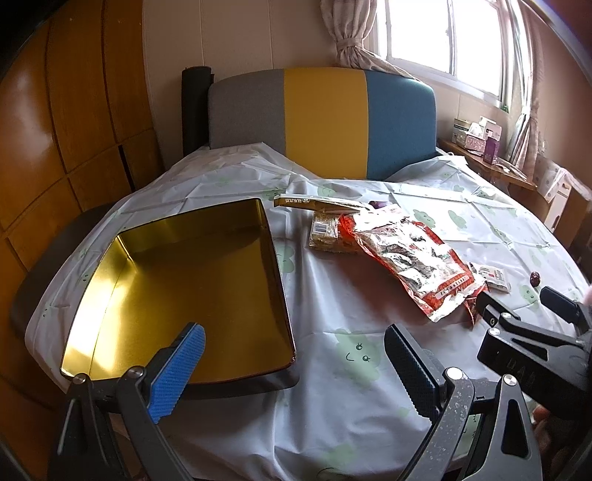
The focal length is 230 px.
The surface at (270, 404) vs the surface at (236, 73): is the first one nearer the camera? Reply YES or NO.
YES
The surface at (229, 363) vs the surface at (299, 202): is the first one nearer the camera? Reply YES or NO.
YES
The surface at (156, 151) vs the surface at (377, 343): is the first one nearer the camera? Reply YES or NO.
NO
